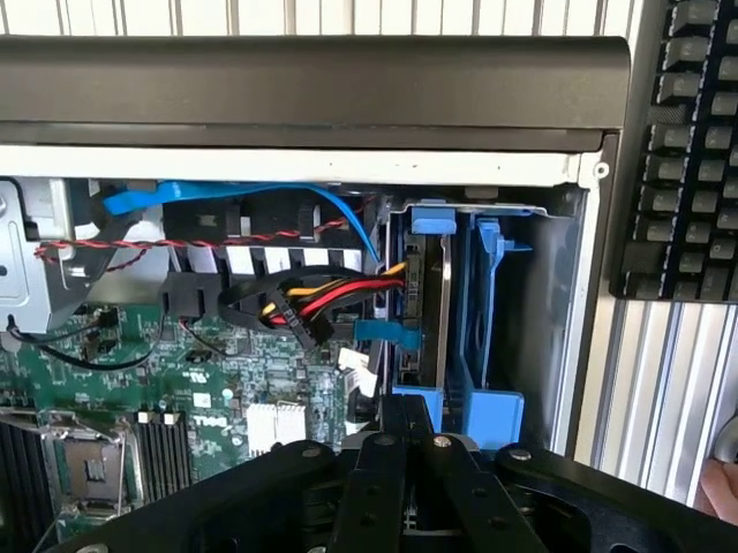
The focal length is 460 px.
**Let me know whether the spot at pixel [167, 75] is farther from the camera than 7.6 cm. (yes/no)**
yes

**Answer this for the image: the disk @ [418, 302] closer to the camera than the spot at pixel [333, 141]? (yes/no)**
no

